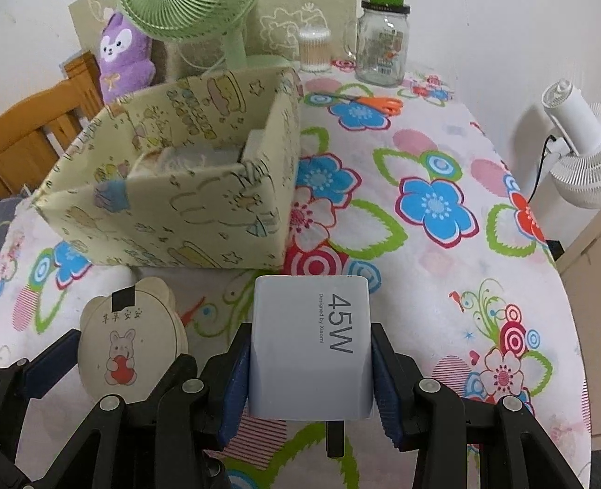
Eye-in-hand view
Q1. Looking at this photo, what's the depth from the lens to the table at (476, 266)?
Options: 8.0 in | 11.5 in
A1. 8.0 in

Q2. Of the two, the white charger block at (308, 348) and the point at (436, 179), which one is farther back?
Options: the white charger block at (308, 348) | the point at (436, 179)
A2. the point at (436, 179)

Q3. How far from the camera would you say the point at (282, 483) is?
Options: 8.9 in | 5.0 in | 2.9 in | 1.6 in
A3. 5.0 in

